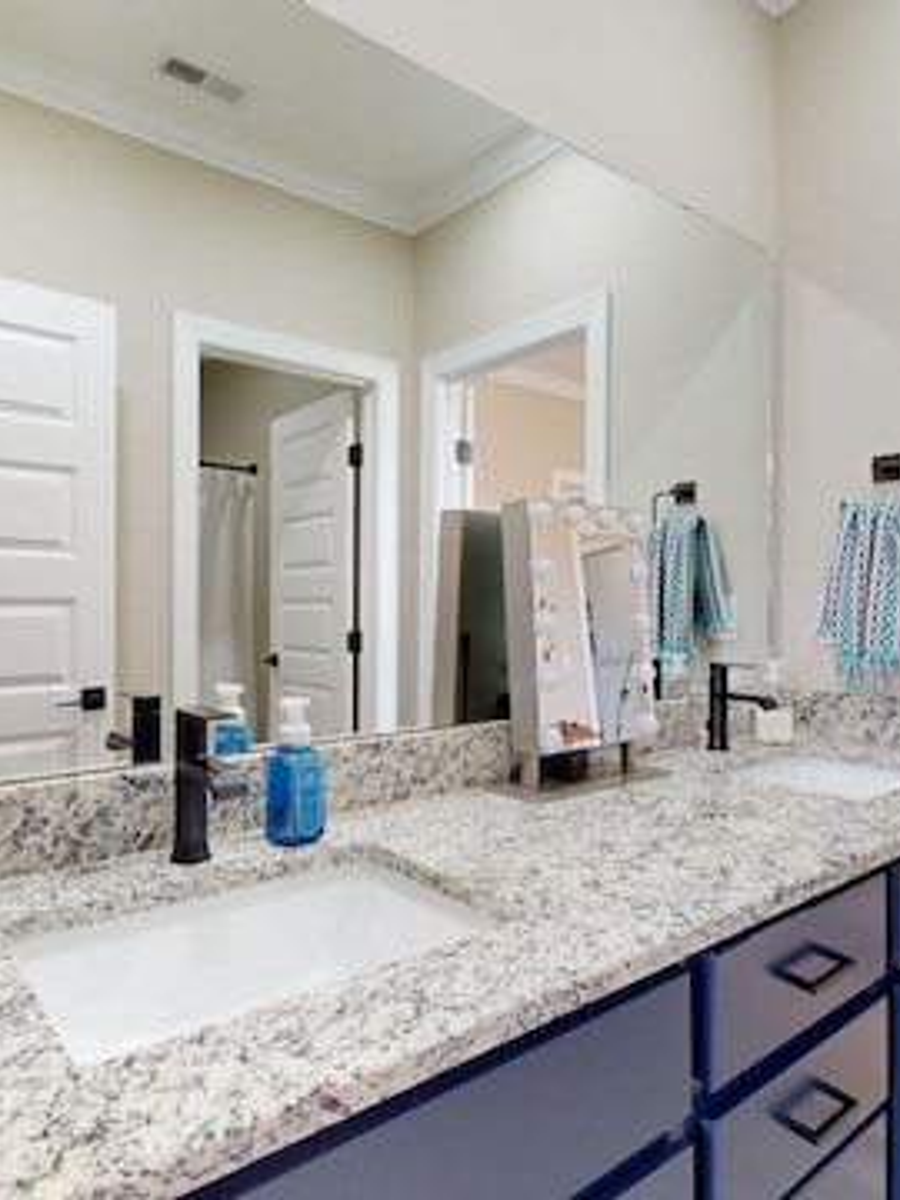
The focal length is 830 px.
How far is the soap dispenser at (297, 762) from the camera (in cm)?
104.4
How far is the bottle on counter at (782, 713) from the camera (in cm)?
178.3
